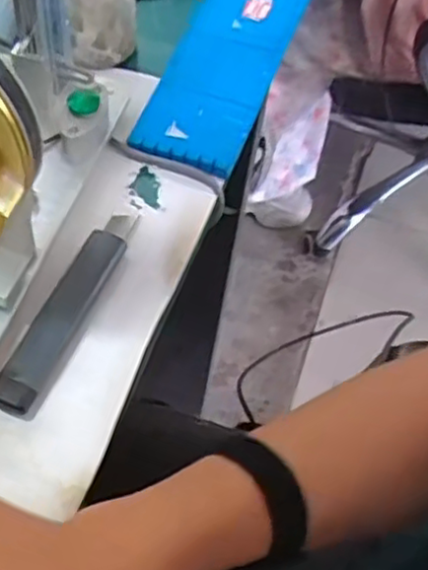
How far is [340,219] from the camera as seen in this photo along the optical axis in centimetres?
137.3

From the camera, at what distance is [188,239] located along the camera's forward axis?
1.639 feet

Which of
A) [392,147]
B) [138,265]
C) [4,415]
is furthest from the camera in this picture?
[392,147]

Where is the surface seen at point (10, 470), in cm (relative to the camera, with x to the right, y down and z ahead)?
(-11.7, 10.7, 37.8)

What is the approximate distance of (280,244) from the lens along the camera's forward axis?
141.6cm

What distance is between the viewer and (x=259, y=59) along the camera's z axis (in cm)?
59.6

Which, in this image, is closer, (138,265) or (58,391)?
(58,391)

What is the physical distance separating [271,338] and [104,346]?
35.75 inches

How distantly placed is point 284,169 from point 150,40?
723 mm

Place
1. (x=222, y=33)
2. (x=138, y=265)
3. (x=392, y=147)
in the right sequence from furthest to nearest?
(x=392, y=147) > (x=222, y=33) > (x=138, y=265)

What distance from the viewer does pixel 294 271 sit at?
139.9 cm

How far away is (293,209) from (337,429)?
1083 millimetres

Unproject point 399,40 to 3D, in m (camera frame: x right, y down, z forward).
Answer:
(0.243, -0.321, 1.015)

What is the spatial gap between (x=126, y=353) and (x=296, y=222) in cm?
106.3

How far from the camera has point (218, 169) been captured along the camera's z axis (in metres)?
0.531

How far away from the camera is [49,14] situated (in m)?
0.495

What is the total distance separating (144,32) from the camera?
626 millimetres

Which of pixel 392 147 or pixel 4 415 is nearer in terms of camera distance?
pixel 4 415

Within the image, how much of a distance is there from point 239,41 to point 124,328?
0.959 ft

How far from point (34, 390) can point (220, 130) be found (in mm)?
255

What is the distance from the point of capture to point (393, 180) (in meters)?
1.367

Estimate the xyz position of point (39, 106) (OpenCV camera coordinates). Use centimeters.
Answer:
(-13.2, -13.1, 52.5)
